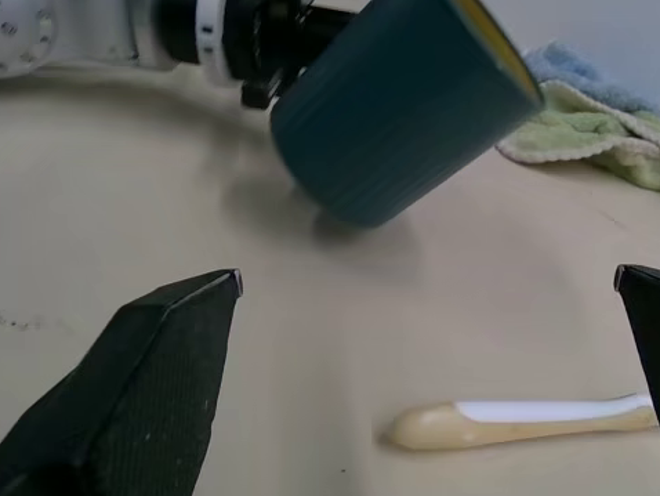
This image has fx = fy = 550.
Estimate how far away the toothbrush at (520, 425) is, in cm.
19.7
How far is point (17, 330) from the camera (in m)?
0.17
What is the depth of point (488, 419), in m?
0.18
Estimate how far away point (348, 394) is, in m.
0.19
